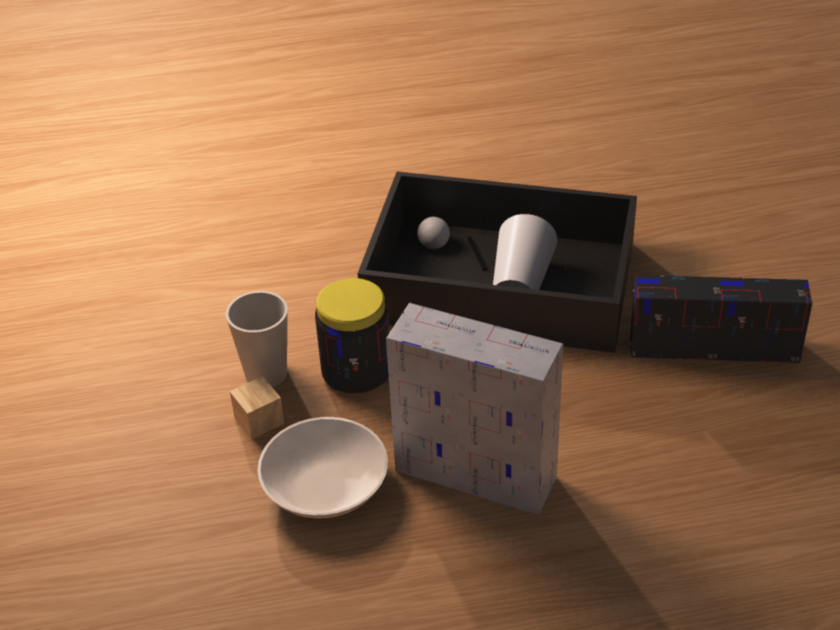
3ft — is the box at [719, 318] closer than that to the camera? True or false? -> False.
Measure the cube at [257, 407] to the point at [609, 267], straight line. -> About 1.6ft.
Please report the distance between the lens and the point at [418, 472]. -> 4.7ft, roughly.
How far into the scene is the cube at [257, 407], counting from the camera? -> I'd estimate 4.9ft.
